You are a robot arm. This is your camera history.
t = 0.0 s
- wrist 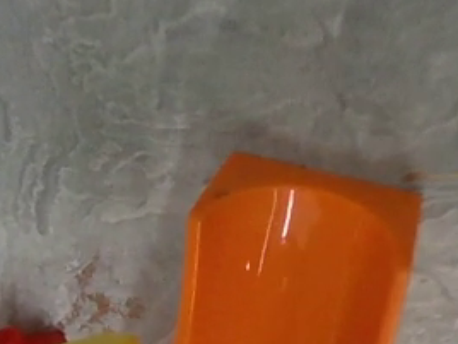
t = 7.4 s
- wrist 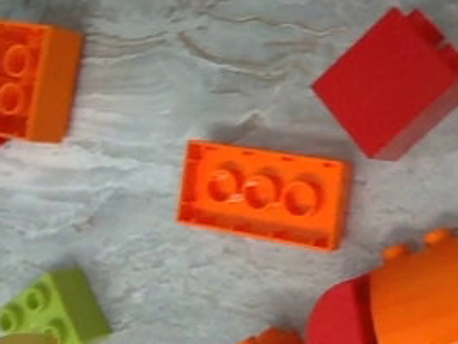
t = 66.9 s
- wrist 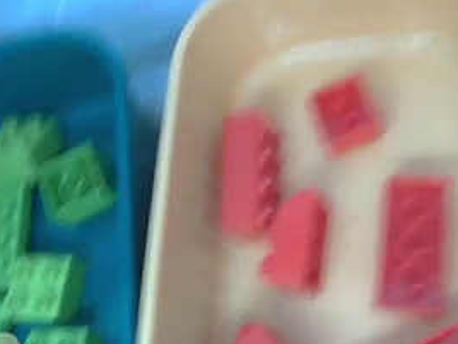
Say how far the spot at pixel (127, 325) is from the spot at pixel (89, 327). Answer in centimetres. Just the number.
8.0
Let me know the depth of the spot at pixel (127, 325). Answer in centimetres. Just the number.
30.5
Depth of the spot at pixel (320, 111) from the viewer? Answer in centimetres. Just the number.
35.3
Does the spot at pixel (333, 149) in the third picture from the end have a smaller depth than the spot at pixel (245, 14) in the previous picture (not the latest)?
yes
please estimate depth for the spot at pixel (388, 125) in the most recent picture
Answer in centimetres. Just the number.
35.8
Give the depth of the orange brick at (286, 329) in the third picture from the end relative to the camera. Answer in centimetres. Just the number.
9.7
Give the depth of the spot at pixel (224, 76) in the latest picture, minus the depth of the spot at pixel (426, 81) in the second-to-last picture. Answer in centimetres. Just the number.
17.6
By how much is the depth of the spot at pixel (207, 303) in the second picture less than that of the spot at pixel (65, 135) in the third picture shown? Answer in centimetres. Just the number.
16.2
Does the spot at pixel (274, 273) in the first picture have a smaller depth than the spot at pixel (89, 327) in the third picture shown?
yes
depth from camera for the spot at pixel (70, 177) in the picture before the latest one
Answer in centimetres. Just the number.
30.4
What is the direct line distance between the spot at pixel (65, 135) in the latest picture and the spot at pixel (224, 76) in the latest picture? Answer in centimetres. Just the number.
11.7
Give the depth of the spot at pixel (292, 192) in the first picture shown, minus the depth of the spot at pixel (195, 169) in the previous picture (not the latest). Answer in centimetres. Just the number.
-16.5
